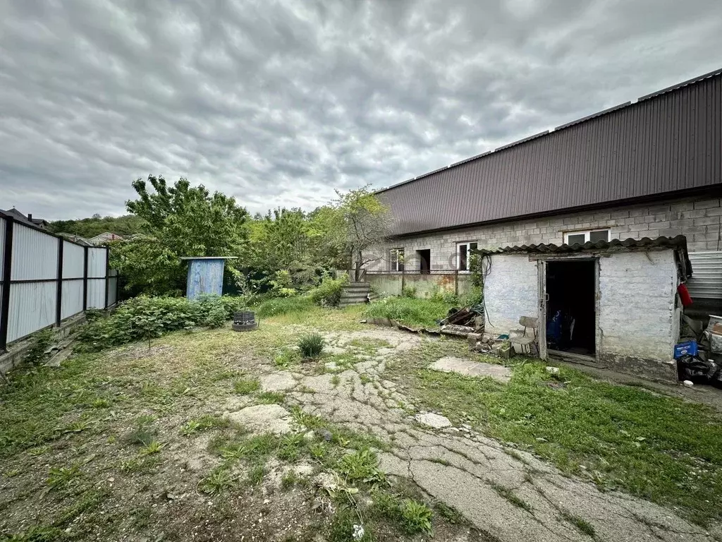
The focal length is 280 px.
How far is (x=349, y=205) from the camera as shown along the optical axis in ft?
40.3

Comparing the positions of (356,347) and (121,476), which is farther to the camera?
(356,347)

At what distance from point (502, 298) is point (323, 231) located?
9.29 meters

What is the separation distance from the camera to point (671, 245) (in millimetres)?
4348

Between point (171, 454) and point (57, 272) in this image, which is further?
point (57, 272)

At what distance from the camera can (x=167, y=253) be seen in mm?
10453

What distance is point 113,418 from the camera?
286 cm

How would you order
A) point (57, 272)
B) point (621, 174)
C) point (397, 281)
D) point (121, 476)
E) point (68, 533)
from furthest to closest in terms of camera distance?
point (397, 281) > point (621, 174) > point (57, 272) > point (121, 476) > point (68, 533)

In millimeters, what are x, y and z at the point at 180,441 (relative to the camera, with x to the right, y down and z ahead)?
(-1583, 1490, 2471)

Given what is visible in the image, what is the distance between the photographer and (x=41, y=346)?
4395mm

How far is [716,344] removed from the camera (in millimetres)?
4680

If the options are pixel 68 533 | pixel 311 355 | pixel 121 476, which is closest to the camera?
pixel 68 533

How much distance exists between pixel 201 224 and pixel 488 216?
11.3 m

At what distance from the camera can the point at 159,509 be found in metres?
1.75

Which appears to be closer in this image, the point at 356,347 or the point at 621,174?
the point at 356,347

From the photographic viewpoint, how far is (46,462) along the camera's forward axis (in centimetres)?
219

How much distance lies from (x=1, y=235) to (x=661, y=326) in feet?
32.0

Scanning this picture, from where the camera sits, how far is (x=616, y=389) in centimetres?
382

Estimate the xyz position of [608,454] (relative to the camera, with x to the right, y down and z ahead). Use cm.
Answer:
(214, 158, 244)

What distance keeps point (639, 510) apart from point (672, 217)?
8.47m

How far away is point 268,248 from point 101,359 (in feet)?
26.8

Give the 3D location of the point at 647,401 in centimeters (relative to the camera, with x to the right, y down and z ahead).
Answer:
(354, 161, 349)

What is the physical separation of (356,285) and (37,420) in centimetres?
934
